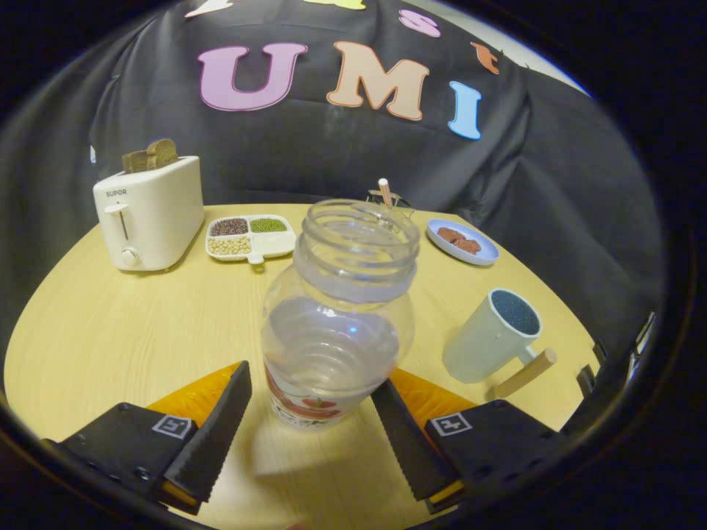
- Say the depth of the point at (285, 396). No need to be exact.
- 10 cm
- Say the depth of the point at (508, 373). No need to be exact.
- 25 cm
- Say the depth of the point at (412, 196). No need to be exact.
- 82 cm
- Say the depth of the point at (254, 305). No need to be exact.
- 26 cm
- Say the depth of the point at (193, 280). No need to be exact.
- 27 cm
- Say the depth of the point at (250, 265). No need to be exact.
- 33 cm
